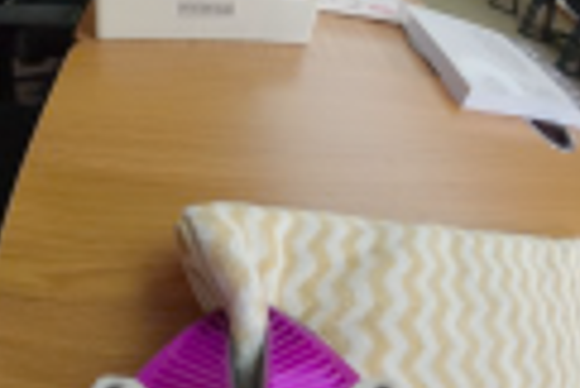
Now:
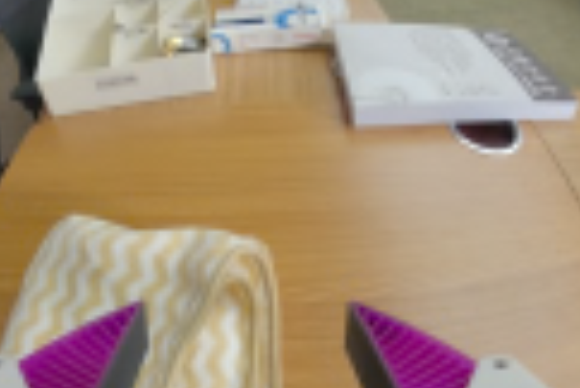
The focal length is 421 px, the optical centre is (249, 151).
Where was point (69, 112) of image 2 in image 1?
[126, 37]
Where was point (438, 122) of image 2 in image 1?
[519, 115]
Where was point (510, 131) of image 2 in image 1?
[564, 134]
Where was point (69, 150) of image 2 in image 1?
[147, 84]
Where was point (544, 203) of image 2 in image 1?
out of view
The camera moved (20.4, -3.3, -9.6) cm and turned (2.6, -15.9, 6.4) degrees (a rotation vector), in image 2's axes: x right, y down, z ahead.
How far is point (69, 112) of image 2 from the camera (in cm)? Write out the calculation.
Match in image 1: (126, 37)
Lens distortion: too large to triangulate
Estimated depth ~ 48.7 cm
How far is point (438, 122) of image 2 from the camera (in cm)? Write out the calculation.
Match in image 1: (519, 115)
Lens distortion: too large to triangulate
Estimated depth ~ 40.7 cm
